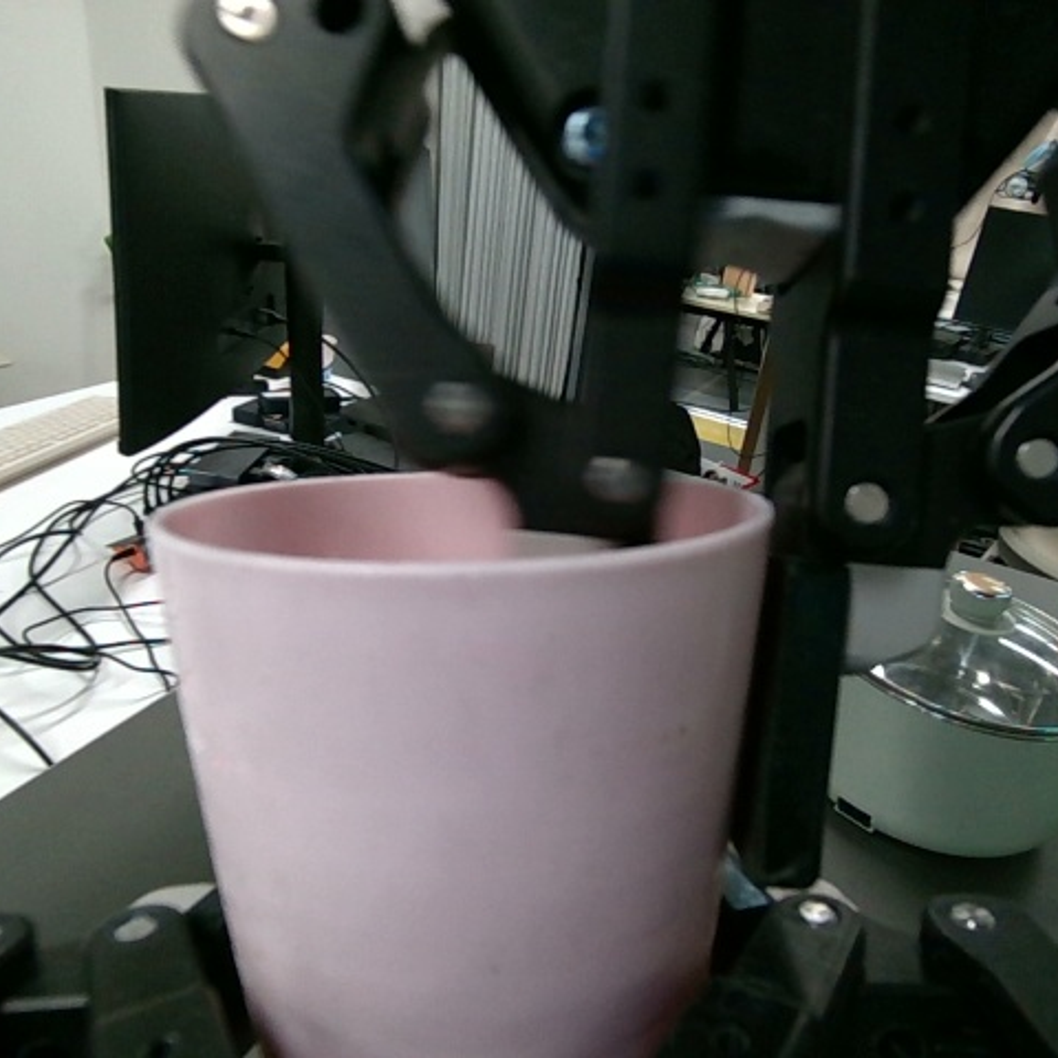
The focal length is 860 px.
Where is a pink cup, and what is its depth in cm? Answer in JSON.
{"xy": [461, 743], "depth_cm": 7.8}
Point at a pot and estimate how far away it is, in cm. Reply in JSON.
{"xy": [966, 748], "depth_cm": 60.3}
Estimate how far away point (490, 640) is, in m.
0.07
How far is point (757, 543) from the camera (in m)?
0.09
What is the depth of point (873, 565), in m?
0.12
